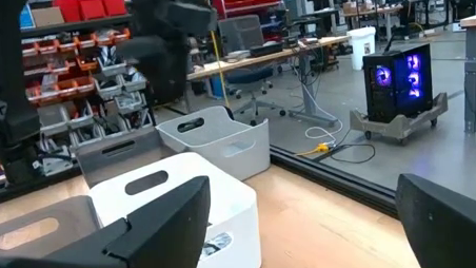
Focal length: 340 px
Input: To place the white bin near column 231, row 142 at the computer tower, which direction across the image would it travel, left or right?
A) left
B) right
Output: B
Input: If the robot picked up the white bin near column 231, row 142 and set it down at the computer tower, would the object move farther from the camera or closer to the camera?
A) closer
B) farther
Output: B
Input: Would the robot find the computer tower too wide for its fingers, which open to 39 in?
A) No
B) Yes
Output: A
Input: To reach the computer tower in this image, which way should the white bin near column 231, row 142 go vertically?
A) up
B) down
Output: A
